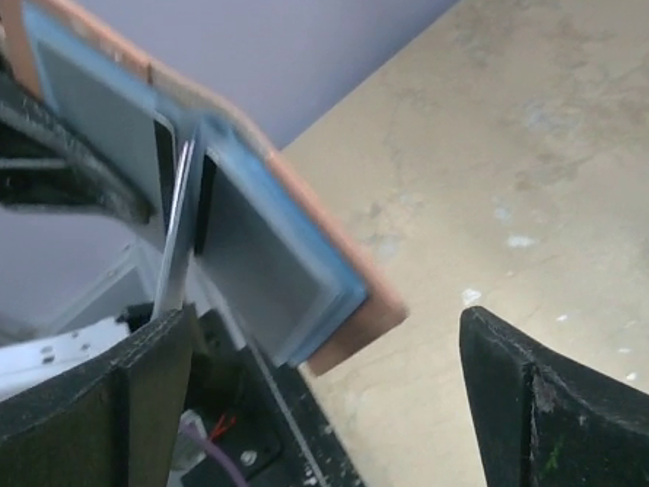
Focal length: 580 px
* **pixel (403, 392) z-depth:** 52.7 cm
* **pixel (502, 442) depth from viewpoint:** 11.3 cm
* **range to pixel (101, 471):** 9.0 cm
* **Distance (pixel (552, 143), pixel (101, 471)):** 57.3 cm
